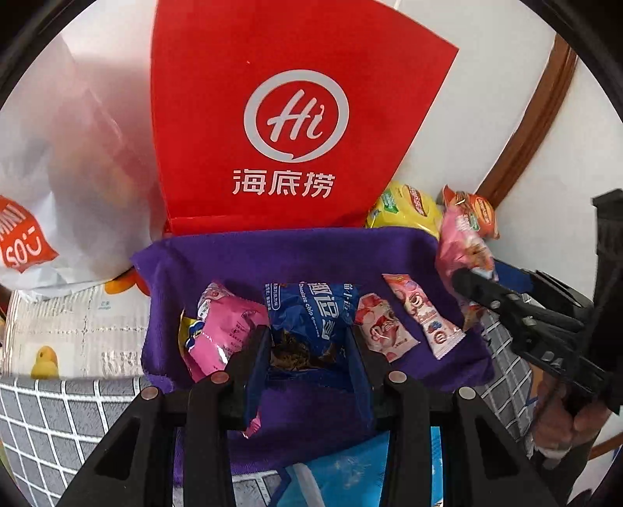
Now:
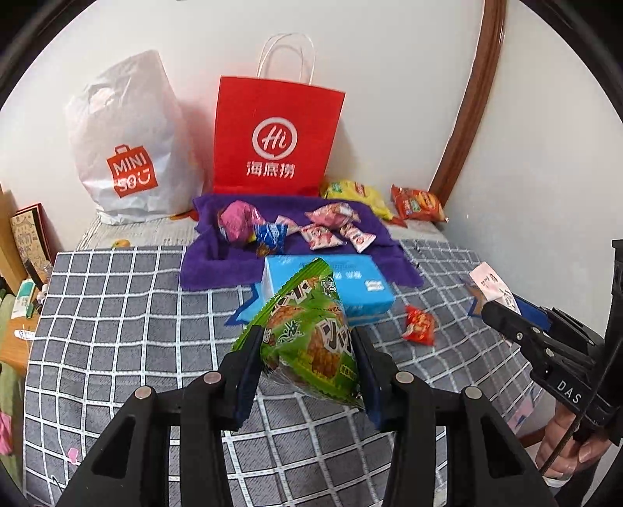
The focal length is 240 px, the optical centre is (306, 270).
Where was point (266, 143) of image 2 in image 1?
[277, 128]
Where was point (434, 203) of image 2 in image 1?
[490, 216]
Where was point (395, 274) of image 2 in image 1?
[474, 379]
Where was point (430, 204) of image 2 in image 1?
[486, 218]
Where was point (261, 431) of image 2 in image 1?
out of view
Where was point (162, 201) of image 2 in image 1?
[80, 271]
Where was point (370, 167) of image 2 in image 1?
[425, 162]
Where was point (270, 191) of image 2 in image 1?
[281, 222]
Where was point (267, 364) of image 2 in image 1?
on the gripper
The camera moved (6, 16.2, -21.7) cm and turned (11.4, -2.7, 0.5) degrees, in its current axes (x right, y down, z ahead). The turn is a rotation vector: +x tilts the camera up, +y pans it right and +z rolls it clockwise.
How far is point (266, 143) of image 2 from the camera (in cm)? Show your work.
In image 1: (277, 128)
Lens distortion: too large to triangulate
Depth by eye ~ 40.0 cm
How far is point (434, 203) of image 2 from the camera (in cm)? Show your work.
In image 1: (490, 216)
Lens distortion: too large to triangulate
Depth by eye ~ 65.0 cm
